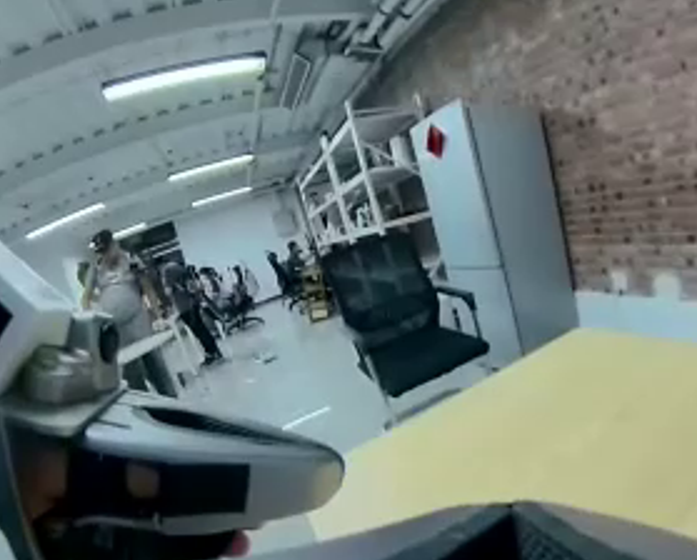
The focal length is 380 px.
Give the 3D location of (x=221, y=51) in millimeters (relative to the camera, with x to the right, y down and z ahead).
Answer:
(-1169, -1852, 3126)

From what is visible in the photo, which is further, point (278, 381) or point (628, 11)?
point (278, 381)

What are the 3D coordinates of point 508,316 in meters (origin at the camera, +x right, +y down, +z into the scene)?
(0.777, 0.179, 1.755)

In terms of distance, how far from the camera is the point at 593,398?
394 millimetres

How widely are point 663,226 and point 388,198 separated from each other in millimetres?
2863

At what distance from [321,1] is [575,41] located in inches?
74.56

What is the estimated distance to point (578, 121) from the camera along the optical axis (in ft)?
5.168

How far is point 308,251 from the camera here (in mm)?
5512

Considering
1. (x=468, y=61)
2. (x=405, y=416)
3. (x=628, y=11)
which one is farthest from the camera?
(x=468, y=61)

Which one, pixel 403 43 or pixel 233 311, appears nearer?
pixel 403 43

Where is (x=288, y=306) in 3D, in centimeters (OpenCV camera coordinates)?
(-87.9, 37.5, 585.2)

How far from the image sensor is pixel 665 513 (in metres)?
0.193

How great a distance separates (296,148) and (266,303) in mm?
2222

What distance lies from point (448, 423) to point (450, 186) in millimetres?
1563

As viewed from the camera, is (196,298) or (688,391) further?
(196,298)

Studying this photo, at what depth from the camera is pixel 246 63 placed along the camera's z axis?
2.763 metres

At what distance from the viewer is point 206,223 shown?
18.591ft

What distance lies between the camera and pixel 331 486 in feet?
0.464

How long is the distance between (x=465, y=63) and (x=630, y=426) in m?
2.596

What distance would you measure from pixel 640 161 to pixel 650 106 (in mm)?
255

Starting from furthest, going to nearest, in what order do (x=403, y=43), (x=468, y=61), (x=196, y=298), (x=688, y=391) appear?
(x=196, y=298) > (x=403, y=43) > (x=468, y=61) > (x=688, y=391)

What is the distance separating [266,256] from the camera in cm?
585.3

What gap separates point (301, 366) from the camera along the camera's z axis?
3482mm
